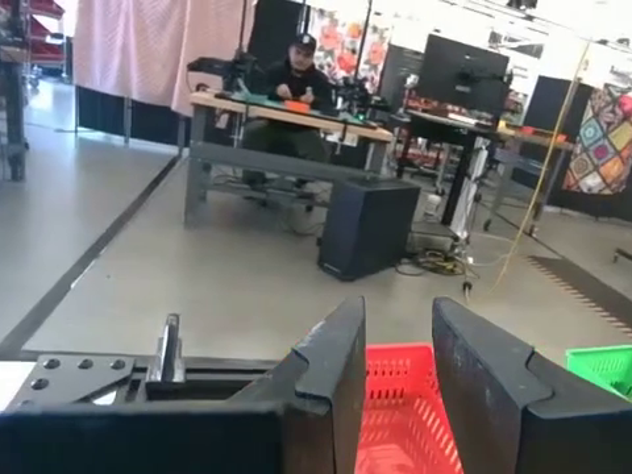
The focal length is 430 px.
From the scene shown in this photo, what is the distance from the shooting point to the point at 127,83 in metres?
3.79

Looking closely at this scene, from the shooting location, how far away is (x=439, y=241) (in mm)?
3295

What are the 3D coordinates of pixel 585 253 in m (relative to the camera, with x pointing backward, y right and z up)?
(-3.791, 2.559, -0.156)

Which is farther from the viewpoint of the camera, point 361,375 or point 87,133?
point 87,133

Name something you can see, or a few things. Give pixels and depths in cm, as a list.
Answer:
- desk [290, 113]: 233.9 cm

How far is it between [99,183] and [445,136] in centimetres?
262.6

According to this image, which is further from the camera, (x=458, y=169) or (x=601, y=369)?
(x=458, y=169)

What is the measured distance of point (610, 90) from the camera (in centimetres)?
455.0

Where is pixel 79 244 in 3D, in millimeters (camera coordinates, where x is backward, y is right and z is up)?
(-2379, -1236, -39)

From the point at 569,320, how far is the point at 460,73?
179.3cm

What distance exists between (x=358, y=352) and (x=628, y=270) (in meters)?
4.46

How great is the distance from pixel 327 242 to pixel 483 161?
1.57m

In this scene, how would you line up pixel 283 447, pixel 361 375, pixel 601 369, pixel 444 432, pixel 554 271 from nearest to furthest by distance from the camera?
1. pixel 283 447
2. pixel 361 375
3. pixel 444 432
4. pixel 601 369
5. pixel 554 271

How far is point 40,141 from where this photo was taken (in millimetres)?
4040

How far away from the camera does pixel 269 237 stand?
9.564 feet

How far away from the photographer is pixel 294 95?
2672 mm

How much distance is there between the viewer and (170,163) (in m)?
4.21

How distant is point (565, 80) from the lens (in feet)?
14.75
